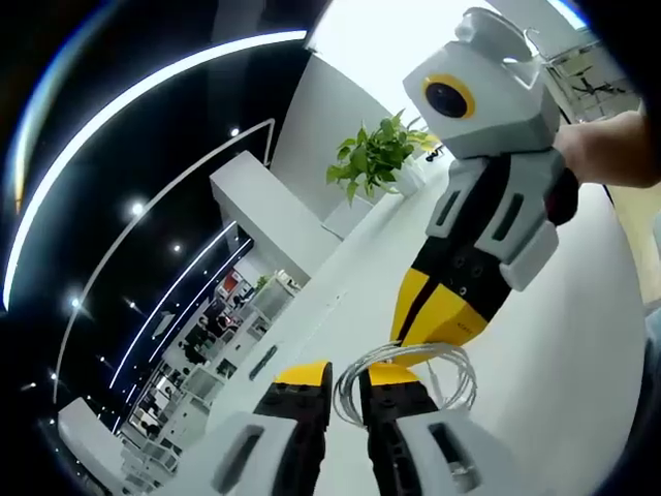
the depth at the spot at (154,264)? roughly 2912 mm
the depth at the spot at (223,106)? roughly 1816 mm
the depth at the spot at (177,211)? roughly 2654 mm
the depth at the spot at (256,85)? roughly 1865 mm
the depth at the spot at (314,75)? roughly 1903 mm
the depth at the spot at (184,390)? roughly 1613 mm
